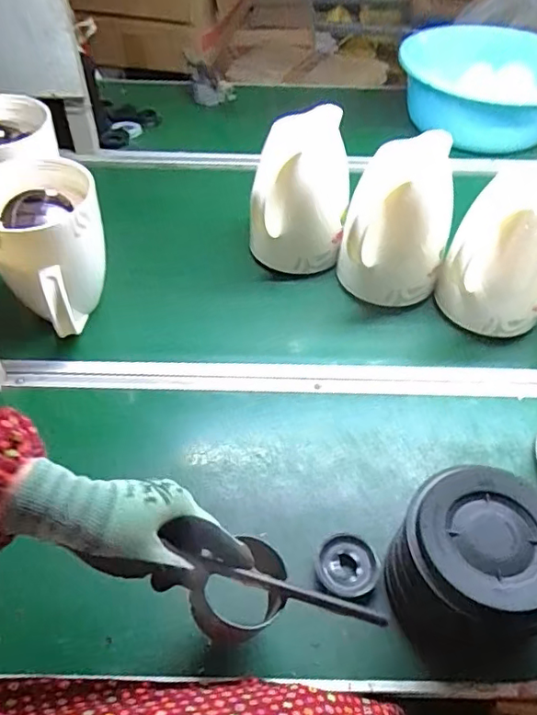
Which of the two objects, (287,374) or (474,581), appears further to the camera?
(287,374)

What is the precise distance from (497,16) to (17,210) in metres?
1.55

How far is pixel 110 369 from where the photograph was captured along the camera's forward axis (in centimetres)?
73.9

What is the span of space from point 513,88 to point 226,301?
901 millimetres

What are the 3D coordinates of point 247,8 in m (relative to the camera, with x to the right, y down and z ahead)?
(-0.052, -0.876, 1.402)

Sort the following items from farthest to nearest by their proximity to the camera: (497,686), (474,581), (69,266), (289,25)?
1. (289,25)
2. (69,266)
3. (497,686)
4. (474,581)

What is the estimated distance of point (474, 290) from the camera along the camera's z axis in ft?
2.51

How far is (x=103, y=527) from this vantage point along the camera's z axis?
1.309 feet

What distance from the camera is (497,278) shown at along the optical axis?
753 millimetres

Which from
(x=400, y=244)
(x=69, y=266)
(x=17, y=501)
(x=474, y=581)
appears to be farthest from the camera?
(x=400, y=244)

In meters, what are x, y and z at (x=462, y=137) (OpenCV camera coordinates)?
(0.390, -0.444, 1.125)

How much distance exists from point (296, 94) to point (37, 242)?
731 mm

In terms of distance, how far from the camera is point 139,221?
0.95 m

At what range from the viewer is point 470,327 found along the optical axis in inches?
31.68

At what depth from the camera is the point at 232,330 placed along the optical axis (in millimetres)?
800

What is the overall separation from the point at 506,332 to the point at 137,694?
0.65 m

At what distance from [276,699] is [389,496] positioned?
276mm

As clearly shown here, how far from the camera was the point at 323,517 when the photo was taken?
0.62 meters

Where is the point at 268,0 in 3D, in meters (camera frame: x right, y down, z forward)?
(0.001, -0.895, 1.399)

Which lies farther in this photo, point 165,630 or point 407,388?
point 407,388

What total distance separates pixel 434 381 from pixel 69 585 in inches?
20.10

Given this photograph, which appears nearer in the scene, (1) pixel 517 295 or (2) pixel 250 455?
(2) pixel 250 455

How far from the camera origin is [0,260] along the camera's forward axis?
67.3cm
